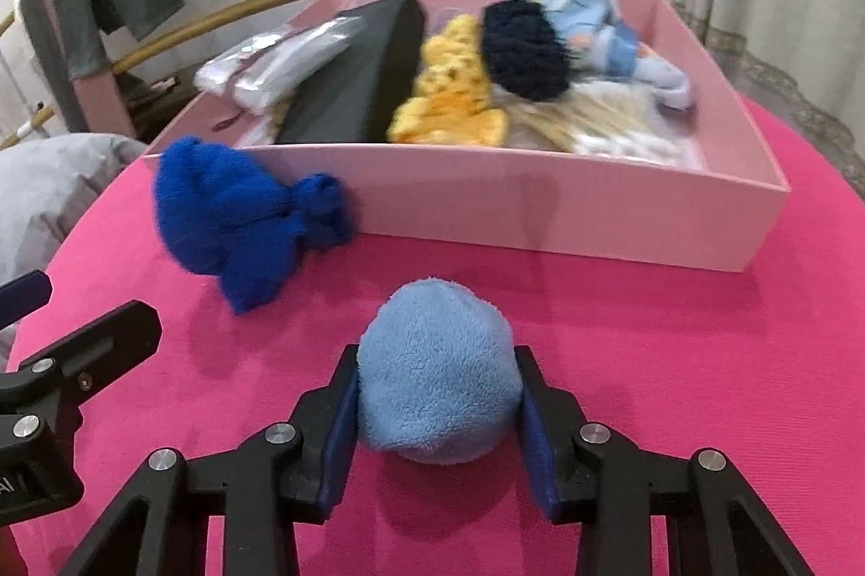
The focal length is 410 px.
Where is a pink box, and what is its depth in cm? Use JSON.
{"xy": [571, 207], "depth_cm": 13.3}
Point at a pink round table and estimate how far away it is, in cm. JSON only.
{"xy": [669, 423], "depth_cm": 10.8}
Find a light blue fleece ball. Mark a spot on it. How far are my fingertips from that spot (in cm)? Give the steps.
Where the fingertips would meet: pixel (438, 368), depth ≈ 12.9 cm
Light blue fleece ball: pixel (438, 368), depth ≈ 9.1 cm
Ahead = object depth - fingertip depth = 9.1 - 12.9 = -3.8 cm
Right of the fingertips ≈ 0.0 cm
Down from the fingertips ≈ -1.1 cm
Total distance = sqrt(ahead^2 + right^2 + down^2) = sqrt((-3.8)^2 + 0.0^2 + (-1.1)^2) = 4.0 cm
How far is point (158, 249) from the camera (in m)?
0.19
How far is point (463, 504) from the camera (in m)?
0.10
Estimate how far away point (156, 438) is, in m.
0.12
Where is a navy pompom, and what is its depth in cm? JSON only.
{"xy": [525, 50], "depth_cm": 16.3}
